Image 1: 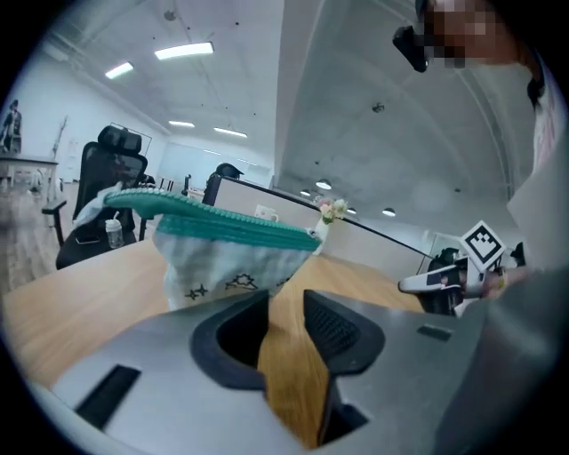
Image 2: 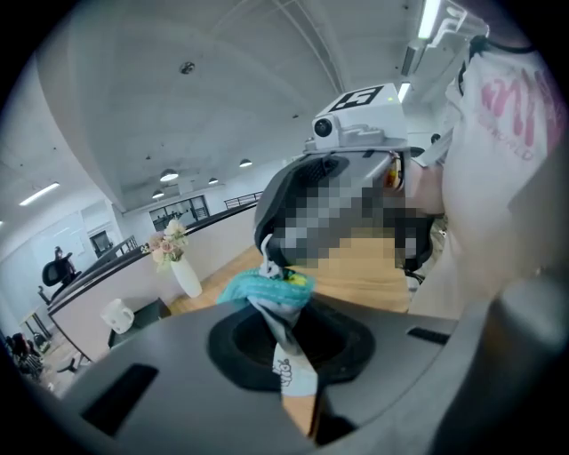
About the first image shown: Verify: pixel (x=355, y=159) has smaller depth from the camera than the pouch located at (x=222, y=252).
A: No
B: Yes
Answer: A
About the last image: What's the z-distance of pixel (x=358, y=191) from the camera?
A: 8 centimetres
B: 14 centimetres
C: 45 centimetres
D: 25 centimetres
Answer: A
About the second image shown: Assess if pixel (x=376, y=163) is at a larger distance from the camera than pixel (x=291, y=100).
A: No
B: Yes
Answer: A
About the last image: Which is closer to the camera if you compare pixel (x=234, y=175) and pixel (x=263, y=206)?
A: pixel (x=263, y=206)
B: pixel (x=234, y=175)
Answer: A
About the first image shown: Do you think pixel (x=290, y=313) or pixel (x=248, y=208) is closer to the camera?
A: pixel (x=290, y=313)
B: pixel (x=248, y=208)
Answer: A
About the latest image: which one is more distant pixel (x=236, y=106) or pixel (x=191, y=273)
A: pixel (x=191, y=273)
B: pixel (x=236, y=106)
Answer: B
